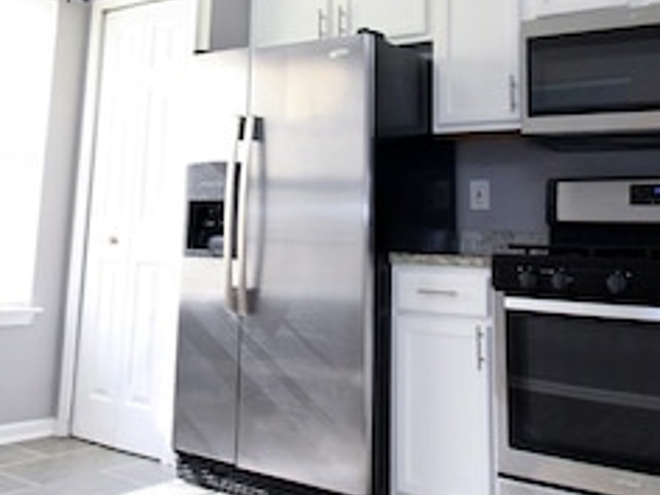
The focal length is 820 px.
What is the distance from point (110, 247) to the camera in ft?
12.5

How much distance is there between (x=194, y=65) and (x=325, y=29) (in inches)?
23.9

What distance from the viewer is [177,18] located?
3691mm

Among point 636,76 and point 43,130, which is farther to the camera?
point 43,130

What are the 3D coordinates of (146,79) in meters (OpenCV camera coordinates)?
(-0.89, -0.81, 3.78)

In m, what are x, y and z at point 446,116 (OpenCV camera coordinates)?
(0.45, -0.54, 3.30)

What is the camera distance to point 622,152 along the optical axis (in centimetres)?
319

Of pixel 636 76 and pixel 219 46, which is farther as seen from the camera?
pixel 219 46

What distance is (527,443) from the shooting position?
9.17 ft

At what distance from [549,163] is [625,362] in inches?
38.5

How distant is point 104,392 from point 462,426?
1.69 metres

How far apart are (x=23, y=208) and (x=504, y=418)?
2.29 metres

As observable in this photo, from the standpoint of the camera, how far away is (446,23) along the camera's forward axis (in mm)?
3274

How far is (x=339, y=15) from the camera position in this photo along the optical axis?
3520 mm

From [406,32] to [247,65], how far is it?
678 millimetres

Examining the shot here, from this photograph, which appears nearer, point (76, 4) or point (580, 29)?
point (580, 29)

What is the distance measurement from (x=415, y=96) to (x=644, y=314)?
120 centimetres

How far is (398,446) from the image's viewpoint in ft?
10.1

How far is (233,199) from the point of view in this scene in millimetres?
3218

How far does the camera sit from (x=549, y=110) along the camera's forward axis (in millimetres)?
2951

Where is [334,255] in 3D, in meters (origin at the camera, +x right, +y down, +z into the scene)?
(0.00, 0.01, 3.06)
